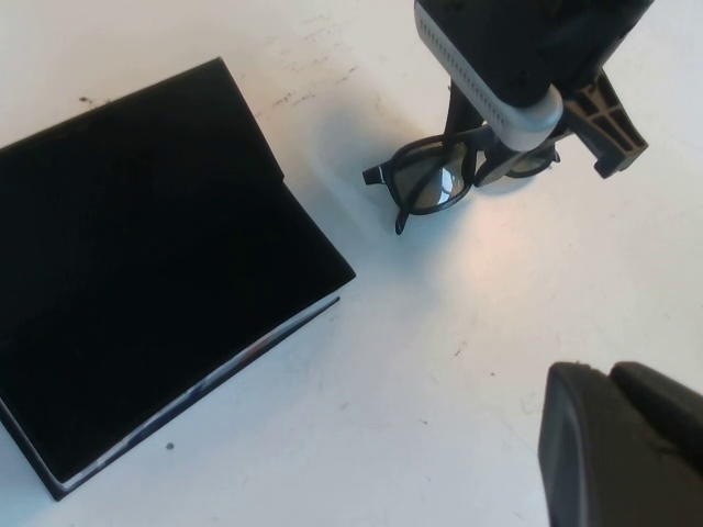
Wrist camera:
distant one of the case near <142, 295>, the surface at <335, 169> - the surface at <335, 169>
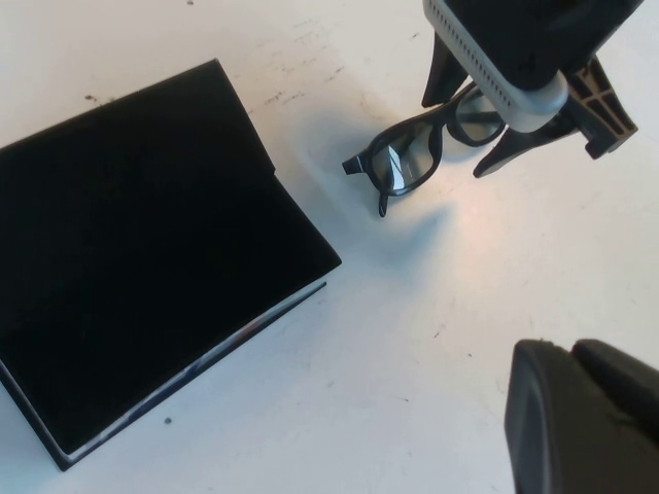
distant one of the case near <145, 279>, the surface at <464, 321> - the surface at <464, 321>
